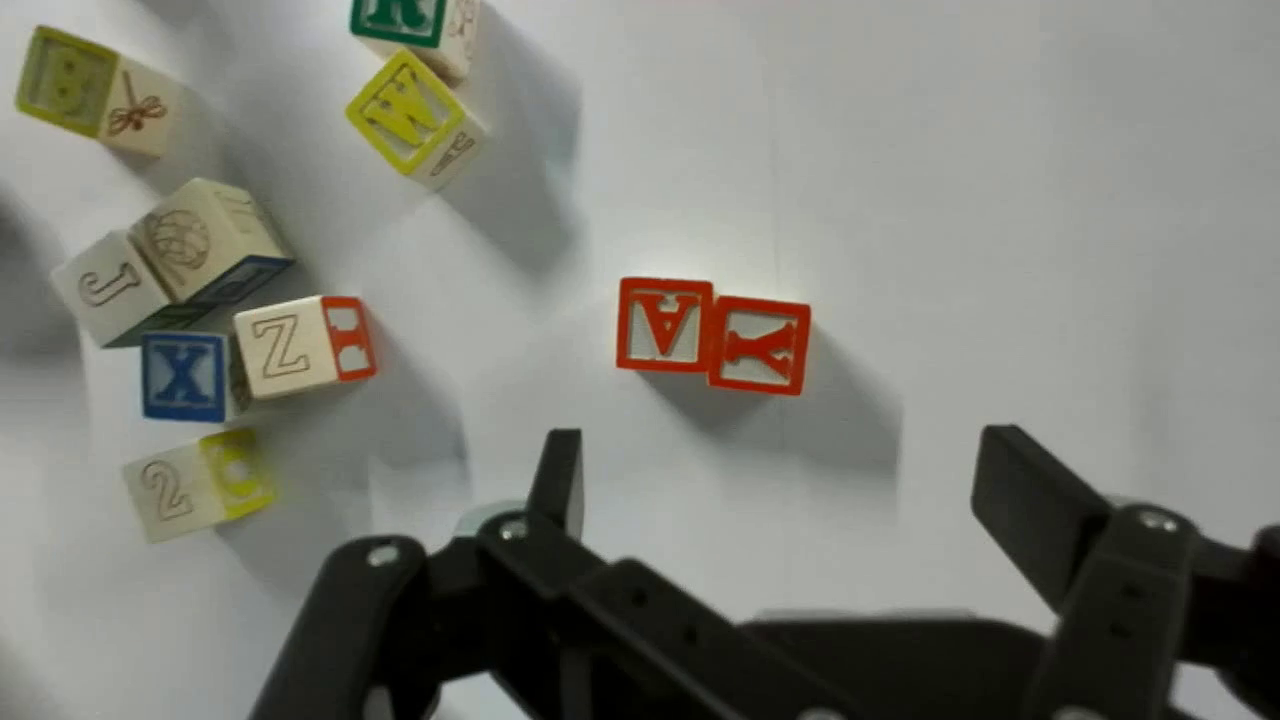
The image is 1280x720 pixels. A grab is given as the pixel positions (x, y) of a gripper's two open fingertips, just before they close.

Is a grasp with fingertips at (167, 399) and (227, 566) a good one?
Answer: No

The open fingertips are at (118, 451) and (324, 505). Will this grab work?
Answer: Yes

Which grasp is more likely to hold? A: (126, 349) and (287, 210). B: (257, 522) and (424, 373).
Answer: A

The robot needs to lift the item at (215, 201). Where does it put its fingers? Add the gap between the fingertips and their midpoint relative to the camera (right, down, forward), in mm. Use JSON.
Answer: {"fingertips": [[219, 175], [296, 418]], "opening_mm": 90, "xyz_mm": [-138, -23, 262]}

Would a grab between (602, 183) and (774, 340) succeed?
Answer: No

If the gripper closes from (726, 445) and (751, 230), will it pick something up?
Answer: Yes

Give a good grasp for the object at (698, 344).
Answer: [[695, 407], [726, 256]]

